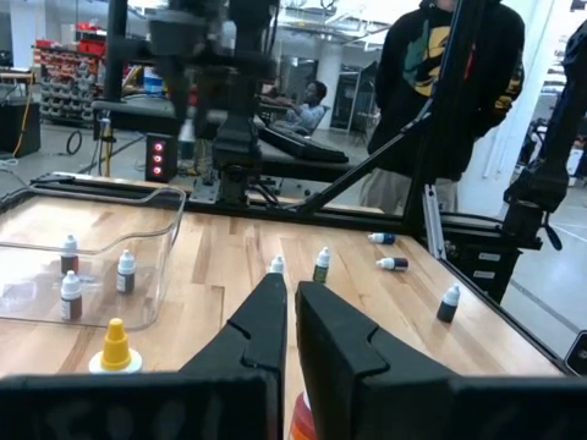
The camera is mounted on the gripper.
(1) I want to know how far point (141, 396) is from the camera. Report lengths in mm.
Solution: Approximately 33 mm.
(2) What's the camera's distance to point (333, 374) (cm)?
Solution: Roughly 7.0 cm from the viewpoint.
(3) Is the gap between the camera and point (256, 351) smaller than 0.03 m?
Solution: no
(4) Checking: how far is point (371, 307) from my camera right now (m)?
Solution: Around 0.452 m.
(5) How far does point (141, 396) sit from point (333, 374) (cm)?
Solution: About 4.4 cm.
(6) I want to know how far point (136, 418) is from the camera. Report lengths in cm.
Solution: Looks like 3.4 cm.
